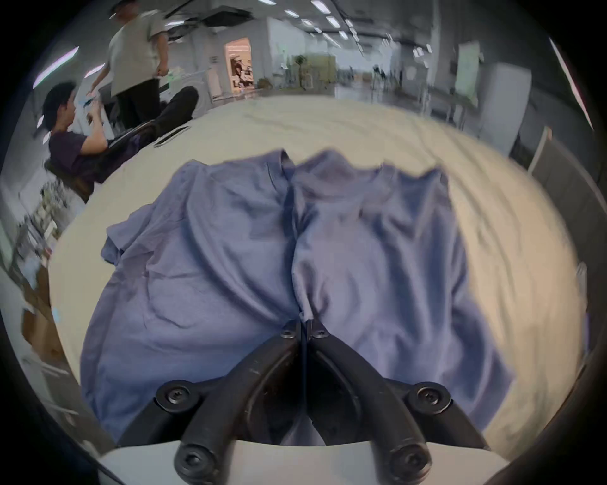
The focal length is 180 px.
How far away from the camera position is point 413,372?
96 millimetres

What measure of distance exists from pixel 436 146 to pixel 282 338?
524 millimetres

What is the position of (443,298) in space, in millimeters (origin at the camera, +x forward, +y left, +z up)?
(123, -123, -48)

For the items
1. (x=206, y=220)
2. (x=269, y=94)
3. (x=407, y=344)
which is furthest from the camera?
(x=269, y=94)

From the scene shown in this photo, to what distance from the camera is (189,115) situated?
0.60 m

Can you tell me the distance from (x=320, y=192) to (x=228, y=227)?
0.10 m

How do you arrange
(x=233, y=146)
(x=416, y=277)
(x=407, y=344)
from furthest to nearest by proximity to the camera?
(x=233, y=146)
(x=416, y=277)
(x=407, y=344)

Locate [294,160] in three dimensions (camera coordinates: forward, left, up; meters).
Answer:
(0.258, 0.014, 0.128)

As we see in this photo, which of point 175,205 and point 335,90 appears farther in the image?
point 335,90

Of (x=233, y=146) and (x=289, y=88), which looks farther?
(x=289, y=88)

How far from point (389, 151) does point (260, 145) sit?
24.2 cm

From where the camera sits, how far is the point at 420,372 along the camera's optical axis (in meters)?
0.09

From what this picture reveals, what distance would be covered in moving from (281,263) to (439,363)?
157 mm

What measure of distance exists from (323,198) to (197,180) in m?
0.17

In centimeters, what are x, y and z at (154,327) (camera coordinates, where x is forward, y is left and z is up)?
(10.6, 12.5, -7.1)

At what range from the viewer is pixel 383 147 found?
29.3 centimetres

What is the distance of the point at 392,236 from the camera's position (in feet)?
0.52

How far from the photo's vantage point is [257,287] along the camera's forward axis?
0.13 m

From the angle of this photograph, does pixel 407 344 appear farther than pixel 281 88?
No

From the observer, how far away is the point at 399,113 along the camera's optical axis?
1.780 feet

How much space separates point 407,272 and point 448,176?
25.7cm

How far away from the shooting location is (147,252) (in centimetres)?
14.7

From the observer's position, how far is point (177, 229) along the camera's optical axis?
0.549ft
